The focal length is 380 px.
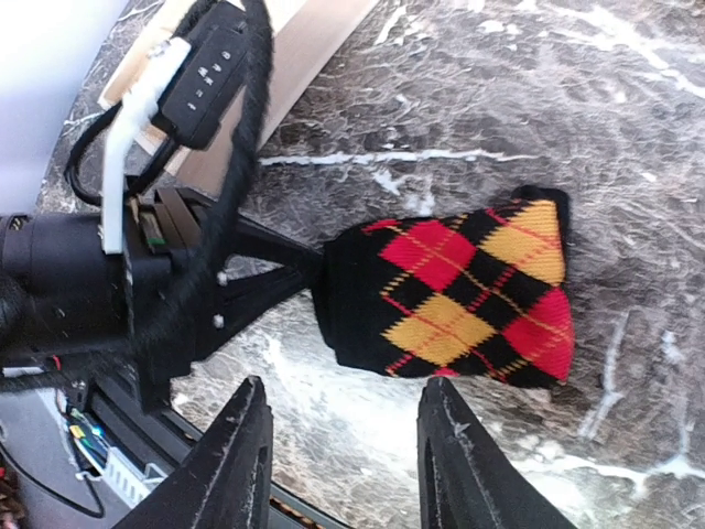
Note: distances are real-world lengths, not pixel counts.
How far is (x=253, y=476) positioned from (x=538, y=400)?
0.159 m

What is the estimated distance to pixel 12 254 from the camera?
0.091 meters

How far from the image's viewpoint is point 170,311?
10.4 cm

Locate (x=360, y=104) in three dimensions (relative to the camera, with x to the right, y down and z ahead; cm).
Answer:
(1.2, -10.4, 22.8)

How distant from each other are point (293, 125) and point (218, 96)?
0.451 feet

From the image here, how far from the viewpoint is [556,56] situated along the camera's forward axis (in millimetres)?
184

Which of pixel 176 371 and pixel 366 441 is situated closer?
pixel 176 371

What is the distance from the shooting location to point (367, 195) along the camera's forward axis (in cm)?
21.8

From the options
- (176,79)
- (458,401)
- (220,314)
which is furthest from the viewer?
(220,314)

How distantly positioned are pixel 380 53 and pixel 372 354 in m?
0.193

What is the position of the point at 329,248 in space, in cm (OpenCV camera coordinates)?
(-0.6, -0.9, 20.3)

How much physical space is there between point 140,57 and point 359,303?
0.925 feet

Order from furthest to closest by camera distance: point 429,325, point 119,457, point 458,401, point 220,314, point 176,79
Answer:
point 119,457 → point 429,325 → point 220,314 → point 176,79 → point 458,401

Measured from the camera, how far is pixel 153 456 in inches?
10.11

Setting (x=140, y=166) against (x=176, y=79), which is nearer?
(x=176, y=79)

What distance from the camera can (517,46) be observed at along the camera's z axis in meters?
0.194

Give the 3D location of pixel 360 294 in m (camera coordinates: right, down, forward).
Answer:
(0.010, 0.015, 0.189)

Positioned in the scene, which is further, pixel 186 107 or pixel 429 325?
pixel 429 325

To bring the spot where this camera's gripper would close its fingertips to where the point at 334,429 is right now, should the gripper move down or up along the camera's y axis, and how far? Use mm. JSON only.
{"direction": "down", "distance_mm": 66}

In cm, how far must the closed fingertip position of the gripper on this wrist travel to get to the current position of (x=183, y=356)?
6.5

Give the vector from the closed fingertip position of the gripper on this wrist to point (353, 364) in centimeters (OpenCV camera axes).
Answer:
(0.5, 2.3, 11.6)

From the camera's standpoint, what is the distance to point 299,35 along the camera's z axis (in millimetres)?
208

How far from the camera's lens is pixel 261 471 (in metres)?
0.073

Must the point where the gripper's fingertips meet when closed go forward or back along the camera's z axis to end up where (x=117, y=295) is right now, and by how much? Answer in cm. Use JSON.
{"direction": "forward", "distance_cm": 3.3}

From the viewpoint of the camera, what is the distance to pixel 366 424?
7.92 inches

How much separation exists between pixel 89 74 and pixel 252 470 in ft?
1.774

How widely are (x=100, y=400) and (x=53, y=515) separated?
248 mm
